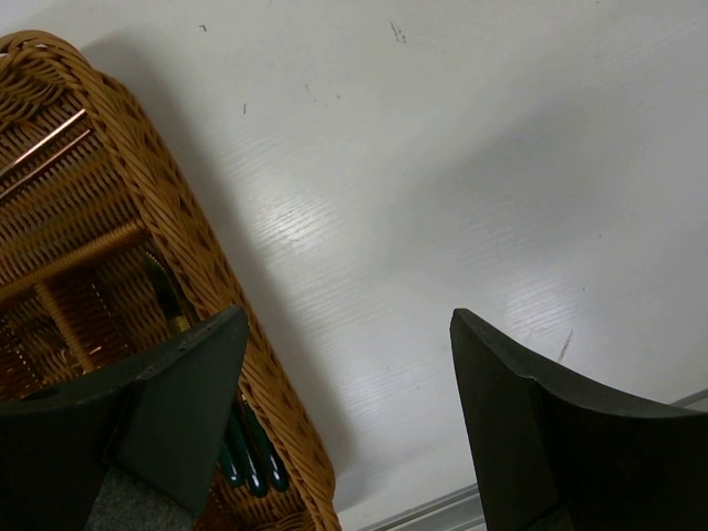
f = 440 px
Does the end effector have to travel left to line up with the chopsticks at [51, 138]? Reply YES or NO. YES
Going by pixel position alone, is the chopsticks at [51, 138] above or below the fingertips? above
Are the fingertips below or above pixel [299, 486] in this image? above
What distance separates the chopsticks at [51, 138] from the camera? about 12.0 inches
